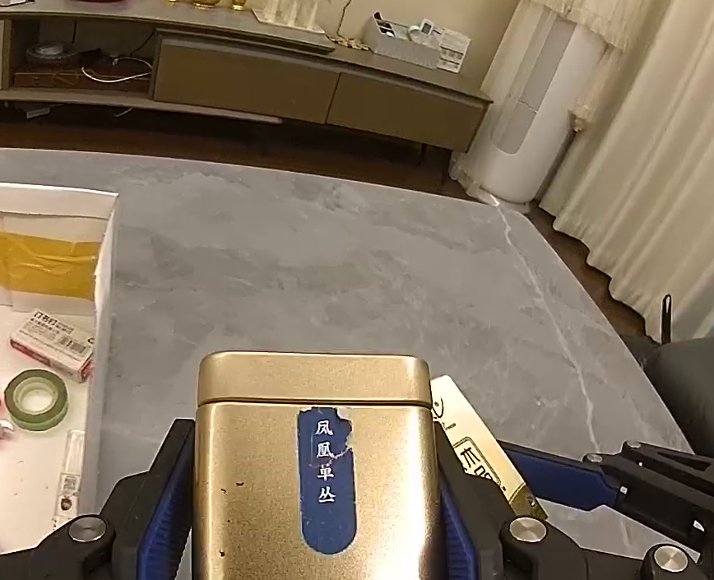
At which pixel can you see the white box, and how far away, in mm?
(106, 269), 273 mm

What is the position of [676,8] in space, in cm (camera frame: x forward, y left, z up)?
(138.9, -122.0, 103.8)

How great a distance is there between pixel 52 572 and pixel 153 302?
0.387 m

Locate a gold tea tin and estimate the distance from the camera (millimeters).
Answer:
[313, 483], 83 millimeters

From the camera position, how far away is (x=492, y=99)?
1785 mm

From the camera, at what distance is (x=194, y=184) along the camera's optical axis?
1.915ft

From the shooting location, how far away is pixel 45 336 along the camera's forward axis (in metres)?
0.331

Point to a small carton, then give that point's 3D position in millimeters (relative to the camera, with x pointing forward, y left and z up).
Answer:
[53,338], at (332, 229, -36)

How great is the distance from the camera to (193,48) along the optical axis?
1318 mm

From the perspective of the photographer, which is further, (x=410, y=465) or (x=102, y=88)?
(x=102, y=88)

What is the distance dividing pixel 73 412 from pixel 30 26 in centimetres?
159.5

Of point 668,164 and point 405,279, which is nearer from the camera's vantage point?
point 405,279

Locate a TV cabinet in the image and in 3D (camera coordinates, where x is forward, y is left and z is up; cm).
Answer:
(175, 64), at (133.7, 52.9, 68.1)

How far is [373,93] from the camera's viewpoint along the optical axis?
1594mm

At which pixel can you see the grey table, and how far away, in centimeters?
(324, 269), 53.8 centimeters

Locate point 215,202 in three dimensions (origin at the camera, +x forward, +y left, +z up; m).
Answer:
(0.568, 0.163, 0.103)

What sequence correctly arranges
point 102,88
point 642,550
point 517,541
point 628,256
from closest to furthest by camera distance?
point 517,541, point 642,550, point 102,88, point 628,256

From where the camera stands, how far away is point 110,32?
146.5 centimetres

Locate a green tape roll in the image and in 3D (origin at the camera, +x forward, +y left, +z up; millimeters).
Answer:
[37, 398], at (300, 225, -77)

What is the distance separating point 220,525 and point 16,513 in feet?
0.872

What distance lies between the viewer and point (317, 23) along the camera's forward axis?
164.4 cm

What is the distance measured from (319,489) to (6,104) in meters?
1.970

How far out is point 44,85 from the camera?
1.275 m
